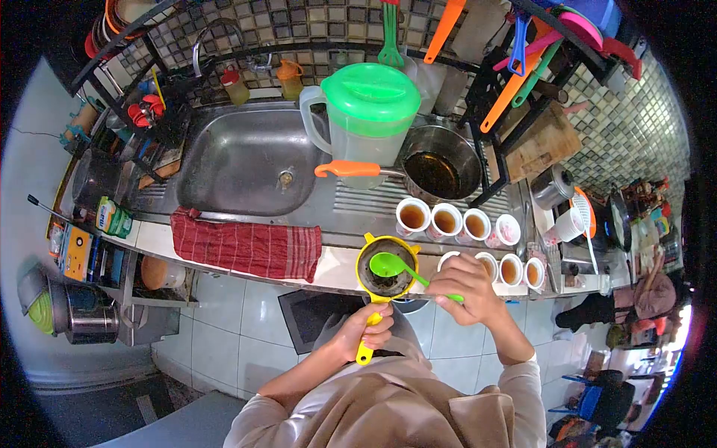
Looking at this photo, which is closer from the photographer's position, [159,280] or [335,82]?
[335,82]

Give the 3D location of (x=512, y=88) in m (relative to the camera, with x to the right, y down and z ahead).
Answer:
(0.248, -0.216, 0.232)

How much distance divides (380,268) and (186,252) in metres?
0.481

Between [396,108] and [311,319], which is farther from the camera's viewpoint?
[311,319]

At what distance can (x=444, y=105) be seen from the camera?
55.7cm

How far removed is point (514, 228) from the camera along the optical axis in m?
0.429

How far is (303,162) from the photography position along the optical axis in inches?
27.78

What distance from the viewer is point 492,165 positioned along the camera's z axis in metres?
0.442

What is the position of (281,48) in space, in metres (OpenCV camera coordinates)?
(-0.199, -0.538, 0.494)

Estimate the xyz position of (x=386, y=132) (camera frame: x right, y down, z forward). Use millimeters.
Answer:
(62, -165, 357)

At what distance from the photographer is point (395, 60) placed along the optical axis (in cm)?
28.5

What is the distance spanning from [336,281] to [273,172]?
426 millimetres

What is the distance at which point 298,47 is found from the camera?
1.615 feet

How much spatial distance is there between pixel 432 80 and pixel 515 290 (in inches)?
22.56

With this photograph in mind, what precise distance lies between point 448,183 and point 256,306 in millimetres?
1261

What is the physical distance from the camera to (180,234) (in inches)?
19.00

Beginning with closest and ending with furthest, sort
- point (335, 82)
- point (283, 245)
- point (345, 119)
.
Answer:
point (335, 82) → point (345, 119) → point (283, 245)

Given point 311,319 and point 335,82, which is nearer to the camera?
point 335,82

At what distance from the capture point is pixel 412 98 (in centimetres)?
31.7

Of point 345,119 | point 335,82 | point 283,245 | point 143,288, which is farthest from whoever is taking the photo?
point 143,288

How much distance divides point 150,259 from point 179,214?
3.096ft

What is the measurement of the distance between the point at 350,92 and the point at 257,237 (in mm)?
359

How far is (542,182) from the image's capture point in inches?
19.70
